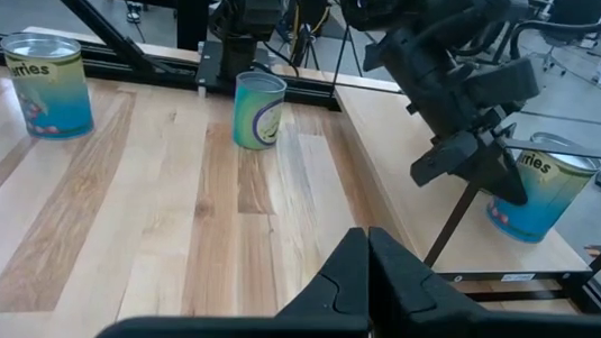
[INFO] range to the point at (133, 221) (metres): 0.36
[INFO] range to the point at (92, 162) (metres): 0.43
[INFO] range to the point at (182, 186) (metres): 0.42
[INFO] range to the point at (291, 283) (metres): 0.33
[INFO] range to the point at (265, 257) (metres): 0.35
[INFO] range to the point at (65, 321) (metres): 0.27
